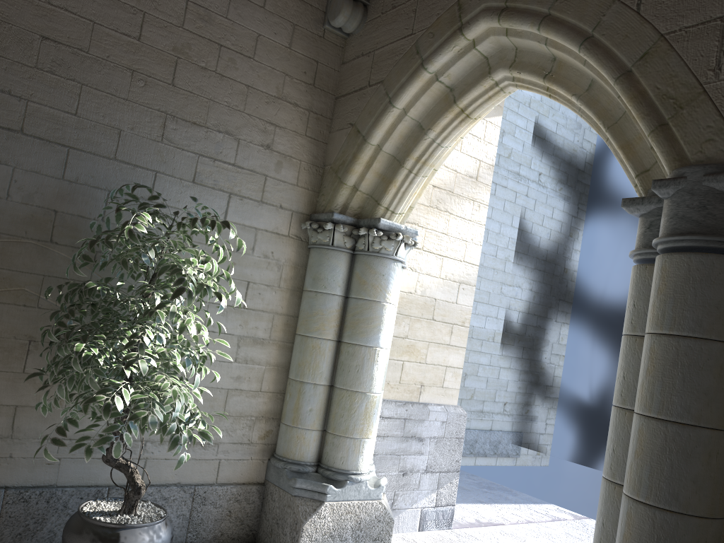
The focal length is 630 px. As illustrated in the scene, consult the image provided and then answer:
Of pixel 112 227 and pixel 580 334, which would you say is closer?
pixel 112 227

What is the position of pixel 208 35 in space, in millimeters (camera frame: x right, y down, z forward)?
(-721, -1243, 2937)

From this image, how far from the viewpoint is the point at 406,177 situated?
10.2ft

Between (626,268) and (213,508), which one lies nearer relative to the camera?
(213,508)

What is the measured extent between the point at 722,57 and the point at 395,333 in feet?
7.56

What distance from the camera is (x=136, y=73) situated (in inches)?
108

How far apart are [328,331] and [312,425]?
0.48 metres

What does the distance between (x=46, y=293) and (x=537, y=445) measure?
3.18 metres

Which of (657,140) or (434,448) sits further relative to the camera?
(434,448)

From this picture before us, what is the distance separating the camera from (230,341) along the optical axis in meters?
3.09

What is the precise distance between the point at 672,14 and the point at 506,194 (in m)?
5.30

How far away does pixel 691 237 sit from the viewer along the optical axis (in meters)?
1.70

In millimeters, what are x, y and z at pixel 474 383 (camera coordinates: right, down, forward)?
(1253, 926, 7001)

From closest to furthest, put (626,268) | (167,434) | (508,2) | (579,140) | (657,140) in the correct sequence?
(657,140) < (167,434) < (508,2) < (626,268) < (579,140)

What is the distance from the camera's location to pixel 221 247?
2734 millimetres

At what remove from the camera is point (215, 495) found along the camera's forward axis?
10.1 ft

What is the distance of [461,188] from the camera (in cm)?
399

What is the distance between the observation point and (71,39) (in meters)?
2.59

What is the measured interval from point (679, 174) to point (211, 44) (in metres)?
2.16

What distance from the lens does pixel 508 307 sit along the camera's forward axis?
4.59 metres

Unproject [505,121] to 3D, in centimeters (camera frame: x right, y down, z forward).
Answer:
(161, -202, 706)

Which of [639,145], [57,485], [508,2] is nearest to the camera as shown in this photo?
[639,145]

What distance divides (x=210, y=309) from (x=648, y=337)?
1979 millimetres
